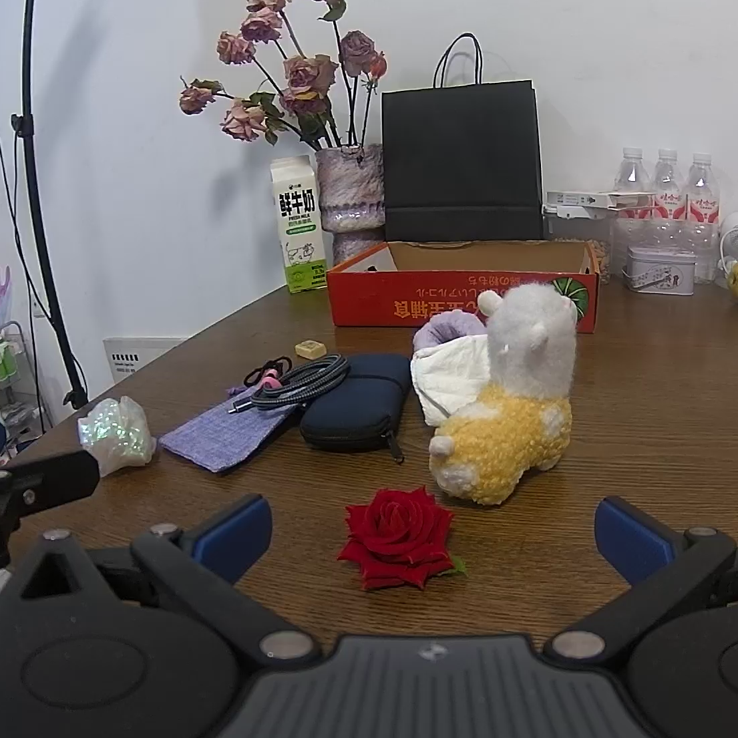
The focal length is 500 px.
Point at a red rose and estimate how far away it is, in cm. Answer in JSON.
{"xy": [399, 535], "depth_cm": 23.1}
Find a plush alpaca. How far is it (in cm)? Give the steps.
Location: (517, 395)
Endpoints: (468, 500), (569, 300)
Size in pixels = √((569 − 468)² + (500 − 300)²) = 224 px
True size ≈ 12.8 cm
Distance from the camera = focal length × true size / size in pixels = 500 × 12.8 / 224 = 28.6 cm
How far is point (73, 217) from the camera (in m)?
1.086
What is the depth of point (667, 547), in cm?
9.0
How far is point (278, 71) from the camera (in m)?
0.809
